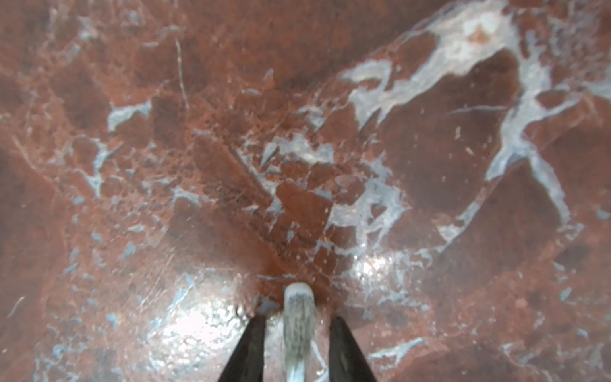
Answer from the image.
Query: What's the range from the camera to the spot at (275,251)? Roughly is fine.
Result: The camera is 9 cm from the spot at (275,251).
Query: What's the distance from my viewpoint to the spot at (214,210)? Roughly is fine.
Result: I'd estimate 9 cm.
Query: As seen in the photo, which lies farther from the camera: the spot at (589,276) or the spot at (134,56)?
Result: The spot at (589,276) is more distant.
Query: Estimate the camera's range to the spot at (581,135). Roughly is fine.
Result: It's roughly 9 cm from the lens.
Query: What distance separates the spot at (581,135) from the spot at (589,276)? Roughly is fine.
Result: 5 cm
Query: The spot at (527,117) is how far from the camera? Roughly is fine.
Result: Approximately 9 cm.
